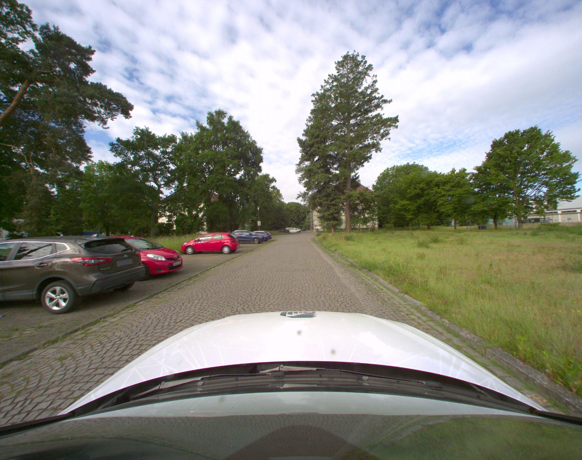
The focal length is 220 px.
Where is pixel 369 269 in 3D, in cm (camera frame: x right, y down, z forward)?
(248, 135, 727)

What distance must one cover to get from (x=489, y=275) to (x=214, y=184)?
4187 cm

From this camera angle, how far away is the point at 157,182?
1428 inches

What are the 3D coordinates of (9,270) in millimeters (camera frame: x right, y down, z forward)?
(-5926, 855, 4527)

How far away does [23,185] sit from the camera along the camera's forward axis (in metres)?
20.0

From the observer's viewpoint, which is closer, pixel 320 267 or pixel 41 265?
pixel 41 265

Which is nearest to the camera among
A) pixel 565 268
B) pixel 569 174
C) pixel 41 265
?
pixel 41 265

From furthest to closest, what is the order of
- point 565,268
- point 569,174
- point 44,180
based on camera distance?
point 569,174
point 44,180
point 565,268

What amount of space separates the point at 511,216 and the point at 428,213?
14.7 meters

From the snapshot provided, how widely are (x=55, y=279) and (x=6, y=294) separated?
2.85 feet

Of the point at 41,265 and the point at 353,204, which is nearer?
the point at 41,265

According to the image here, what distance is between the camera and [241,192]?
4329 cm

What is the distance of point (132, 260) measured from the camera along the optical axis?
5.61m

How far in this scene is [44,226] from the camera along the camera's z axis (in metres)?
20.0

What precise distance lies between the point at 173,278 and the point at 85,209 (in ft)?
190

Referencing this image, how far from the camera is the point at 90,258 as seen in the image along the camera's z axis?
15.2ft

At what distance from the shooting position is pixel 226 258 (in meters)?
12.2

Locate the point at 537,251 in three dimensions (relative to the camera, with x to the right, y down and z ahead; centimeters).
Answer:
(1023, 96, 919)

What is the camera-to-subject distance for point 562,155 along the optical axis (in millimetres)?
21546

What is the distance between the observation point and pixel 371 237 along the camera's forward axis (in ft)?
70.5

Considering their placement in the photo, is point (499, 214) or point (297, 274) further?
point (499, 214)

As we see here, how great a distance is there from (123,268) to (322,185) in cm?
3471

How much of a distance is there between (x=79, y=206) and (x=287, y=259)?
166ft
